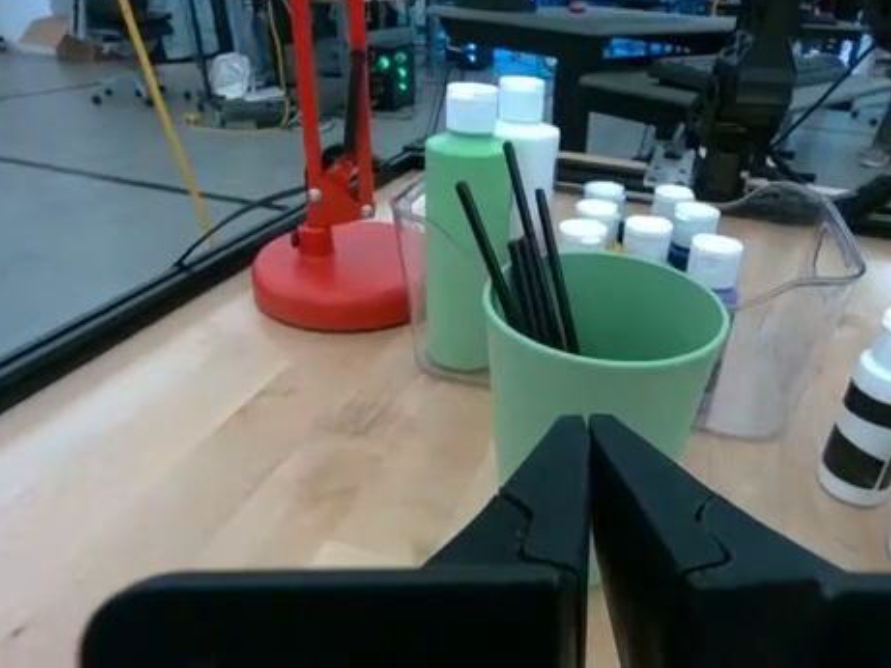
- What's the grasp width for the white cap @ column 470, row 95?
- 1.0 inches
